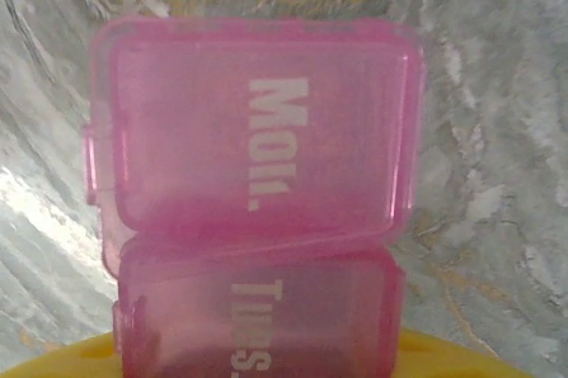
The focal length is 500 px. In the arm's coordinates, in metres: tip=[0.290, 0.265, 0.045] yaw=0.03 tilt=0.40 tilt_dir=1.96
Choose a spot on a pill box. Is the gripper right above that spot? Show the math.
Pill box: at (257, 240)
Where the gripper would land: (252, 350)
Gap right in the picture ≈ 0.005 m
Gap up in the picture ≈ 0.026 m
Picture right, in the arm's axes = (cos(yaw), sin(yaw)) = (cos(0.03), sin(0.03)) = (1.000, 0.030)
Picture up, in the arm's axes = (-sin(yaw), cos(yaw)) = (-0.030, 1.000)
Move = gap right × picture right + gap up × picture up = 0.005 × (1.000, 0.030) + 0.026 × (-0.030, 1.000) = (0.004, 0.026) m
Goal = tip + move = (0.290, 0.265) + (0.004, 0.026) = (0.294, 0.291) m
Length of the move = √(0.004² + 0.026²) = 0.026 m
Lined up (within 0.02 m)? 0.026 ≥ 0.02, so no
